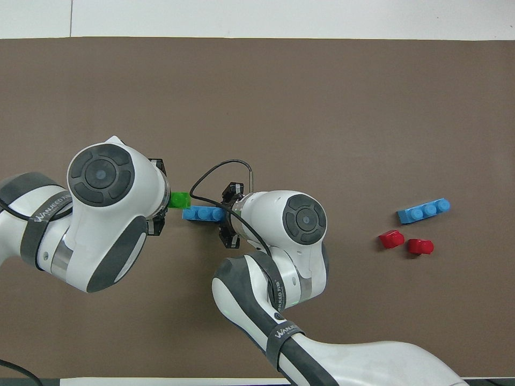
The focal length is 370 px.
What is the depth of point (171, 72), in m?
0.890
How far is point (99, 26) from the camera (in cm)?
90.4
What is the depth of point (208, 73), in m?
0.890
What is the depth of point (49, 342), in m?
0.811
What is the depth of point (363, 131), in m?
0.877
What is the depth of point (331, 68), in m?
0.889
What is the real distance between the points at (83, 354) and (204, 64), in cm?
72.5
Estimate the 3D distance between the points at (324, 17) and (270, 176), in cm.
42.7
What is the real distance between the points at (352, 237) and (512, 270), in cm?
37.3
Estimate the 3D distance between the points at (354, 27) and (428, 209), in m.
0.475
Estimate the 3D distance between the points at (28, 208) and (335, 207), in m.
0.649
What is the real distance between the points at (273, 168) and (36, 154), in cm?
56.1
